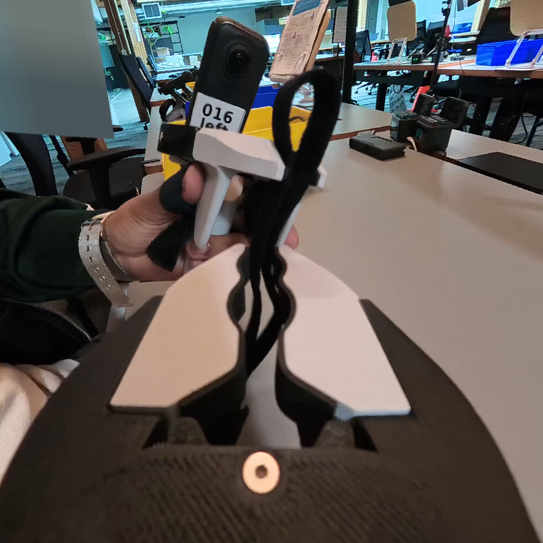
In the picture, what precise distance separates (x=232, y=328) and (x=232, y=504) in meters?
0.042

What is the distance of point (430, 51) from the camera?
2.348 meters

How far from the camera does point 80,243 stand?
0.231 m

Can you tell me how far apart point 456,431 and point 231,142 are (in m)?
0.124

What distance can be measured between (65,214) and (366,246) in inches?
12.78

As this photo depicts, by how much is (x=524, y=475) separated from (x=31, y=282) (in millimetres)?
399

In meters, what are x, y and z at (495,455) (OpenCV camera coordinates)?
(0.043, 0.035, 0.060)

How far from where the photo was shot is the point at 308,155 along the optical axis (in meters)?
0.113

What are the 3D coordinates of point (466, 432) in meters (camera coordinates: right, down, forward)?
(0.040, 0.033, 0.063)

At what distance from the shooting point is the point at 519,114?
163.3 centimetres

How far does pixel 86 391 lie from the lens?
0.217 ft

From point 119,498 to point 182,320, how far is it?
45 mm

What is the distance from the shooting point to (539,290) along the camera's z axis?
0.964 ft

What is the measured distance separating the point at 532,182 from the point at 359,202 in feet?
0.891

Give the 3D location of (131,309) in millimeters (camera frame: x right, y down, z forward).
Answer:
(-150, 40, 317)

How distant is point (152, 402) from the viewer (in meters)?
0.065

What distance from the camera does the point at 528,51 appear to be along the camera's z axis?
167.7 centimetres

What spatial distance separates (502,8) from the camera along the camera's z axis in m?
2.615
